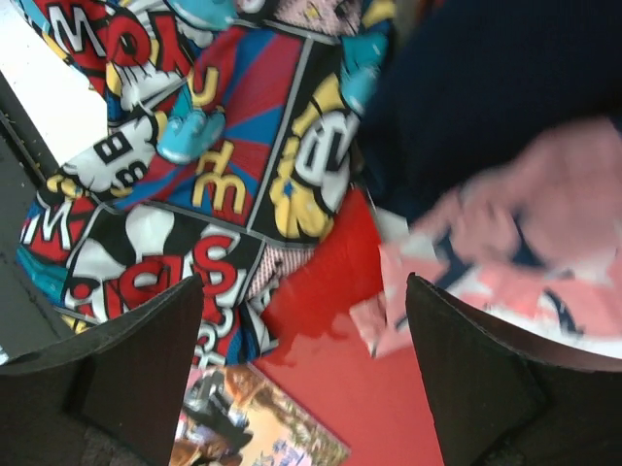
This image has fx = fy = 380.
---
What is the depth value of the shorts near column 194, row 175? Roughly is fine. Around 30 centimetres.
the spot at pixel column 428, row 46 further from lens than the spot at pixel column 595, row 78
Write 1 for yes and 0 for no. 1
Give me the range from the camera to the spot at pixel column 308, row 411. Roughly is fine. Around 37 centimetres.
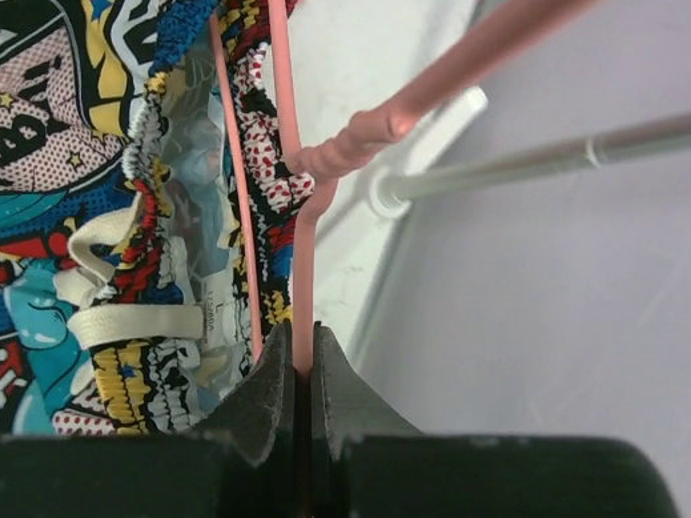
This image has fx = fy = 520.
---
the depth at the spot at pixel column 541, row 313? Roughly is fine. 45 centimetres from the camera.
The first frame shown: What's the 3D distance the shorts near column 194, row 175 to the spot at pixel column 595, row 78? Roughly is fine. The distance is about 26 centimetres.
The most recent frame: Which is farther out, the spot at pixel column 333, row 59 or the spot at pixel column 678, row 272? It's the spot at pixel column 333, row 59.
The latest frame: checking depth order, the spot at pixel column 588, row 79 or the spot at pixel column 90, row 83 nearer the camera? The spot at pixel column 90, row 83 sits closer.
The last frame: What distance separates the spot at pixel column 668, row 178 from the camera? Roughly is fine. 41 centimetres from the camera.
